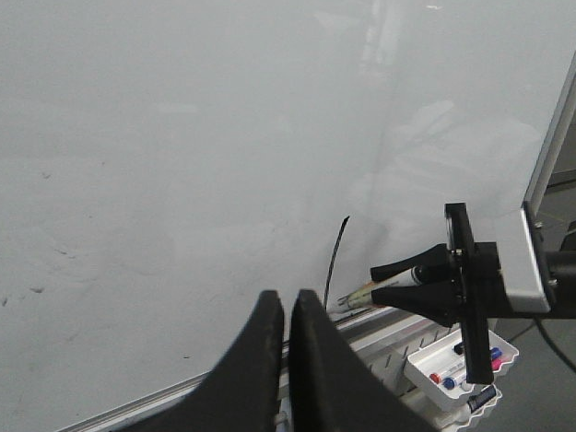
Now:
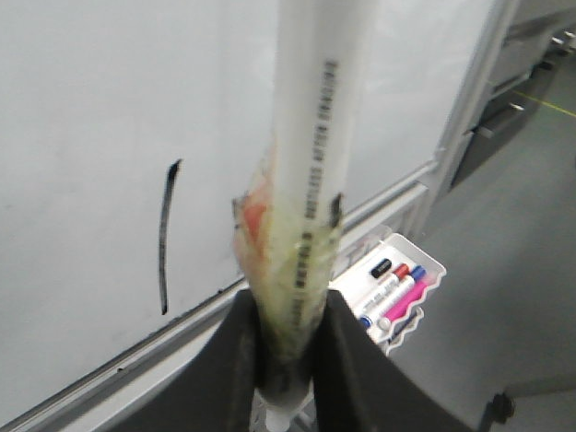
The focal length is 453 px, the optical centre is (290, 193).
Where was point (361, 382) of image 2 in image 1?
on the gripper
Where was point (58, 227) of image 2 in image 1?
[298, 240]
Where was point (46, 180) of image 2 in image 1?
[301, 214]
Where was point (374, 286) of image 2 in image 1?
[457, 358]
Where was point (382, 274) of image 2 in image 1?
[464, 351]
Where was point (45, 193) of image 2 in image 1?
[299, 221]
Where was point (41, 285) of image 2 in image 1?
[284, 270]
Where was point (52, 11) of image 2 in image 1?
[321, 143]
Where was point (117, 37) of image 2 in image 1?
[338, 154]
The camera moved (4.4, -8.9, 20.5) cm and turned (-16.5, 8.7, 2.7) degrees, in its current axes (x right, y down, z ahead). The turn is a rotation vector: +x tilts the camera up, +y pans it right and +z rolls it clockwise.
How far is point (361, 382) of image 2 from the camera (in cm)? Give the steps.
In image 1: it moves with the camera, so can't triangulate
Depth by eye ≈ 7.5 cm
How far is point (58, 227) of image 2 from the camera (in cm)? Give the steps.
In image 1: (298, 240)
Lens distortion: small
Without the rotation = (298, 240) rotated by (16.5, -8.7, -2.7) degrees = (227, 109)
Shift in x = 227 - 58 = 169 px
Pixels from centre = 227 - 290 = -63 px
Depth = (focal length * move right - pixels from centre * move ahead) / shift = (453 * 4.4 - (-63) * 20.5) / 169 = (1993.2 - (-1291.5)) / 169 = 3284.7 / 169 = 19.4 cm
